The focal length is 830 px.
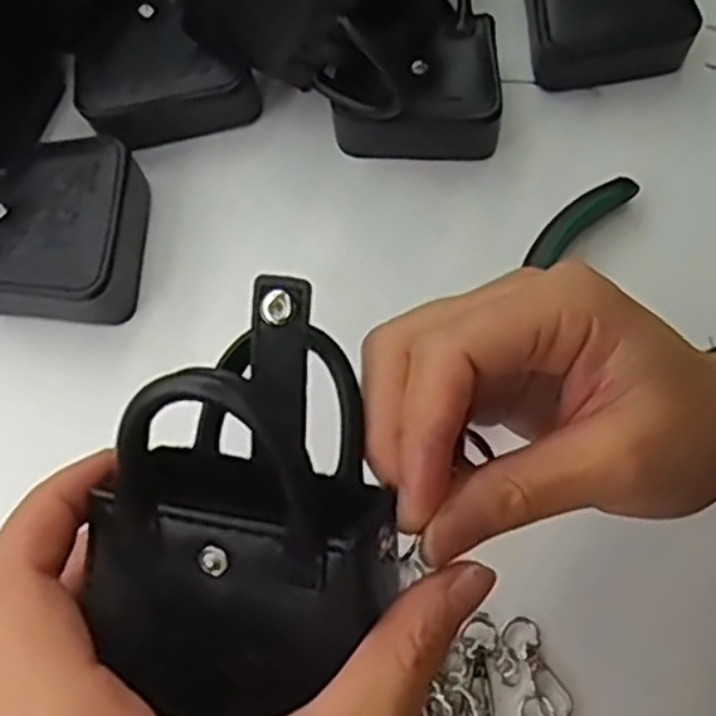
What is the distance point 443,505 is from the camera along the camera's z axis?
0.646 feet

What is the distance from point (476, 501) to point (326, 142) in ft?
0.816

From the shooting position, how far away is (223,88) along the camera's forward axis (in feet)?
1.244

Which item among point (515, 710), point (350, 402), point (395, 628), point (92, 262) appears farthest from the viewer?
point (92, 262)

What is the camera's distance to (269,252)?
388 millimetres

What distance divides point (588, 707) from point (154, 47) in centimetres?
33.5

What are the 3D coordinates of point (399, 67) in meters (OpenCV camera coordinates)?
(0.018, -0.125, 0.355)

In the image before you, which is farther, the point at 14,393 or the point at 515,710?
the point at 14,393

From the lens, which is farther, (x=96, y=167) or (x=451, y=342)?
(x=96, y=167)

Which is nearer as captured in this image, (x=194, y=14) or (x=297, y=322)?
(x=297, y=322)

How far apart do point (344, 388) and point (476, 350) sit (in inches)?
1.47

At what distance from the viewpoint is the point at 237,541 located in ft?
0.632

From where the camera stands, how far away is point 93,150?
0.365m

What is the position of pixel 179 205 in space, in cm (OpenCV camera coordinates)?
(-8.3, -7.2, 39.9)

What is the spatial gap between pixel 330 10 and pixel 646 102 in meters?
0.166

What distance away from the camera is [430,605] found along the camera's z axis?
0.193 metres

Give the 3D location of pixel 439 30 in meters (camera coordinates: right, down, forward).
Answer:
(0.038, -0.153, 0.382)

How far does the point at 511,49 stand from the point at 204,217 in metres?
0.175

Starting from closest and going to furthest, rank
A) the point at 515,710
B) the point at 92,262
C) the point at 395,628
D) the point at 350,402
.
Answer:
the point at 395,628 → the point at 350,402 → the point at 515,710 → the point at 92,262

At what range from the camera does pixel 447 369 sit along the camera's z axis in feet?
0.647

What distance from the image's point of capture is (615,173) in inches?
14.84

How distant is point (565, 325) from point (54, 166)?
0.830 ft

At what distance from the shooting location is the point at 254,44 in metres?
0.363
